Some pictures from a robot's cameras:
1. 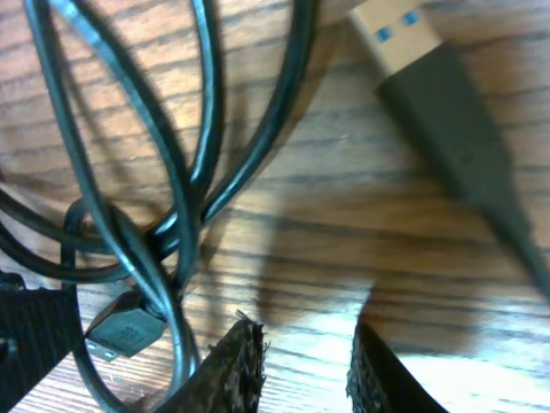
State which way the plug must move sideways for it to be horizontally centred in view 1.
Right.
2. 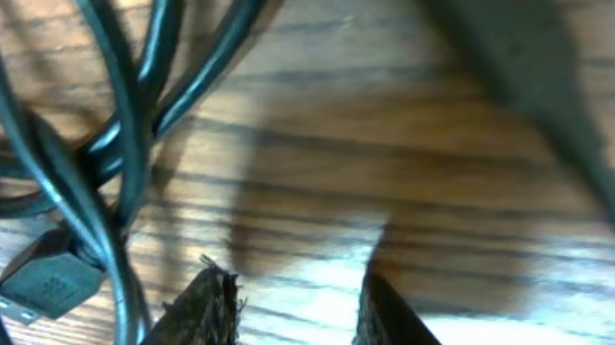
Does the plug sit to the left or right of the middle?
Left.
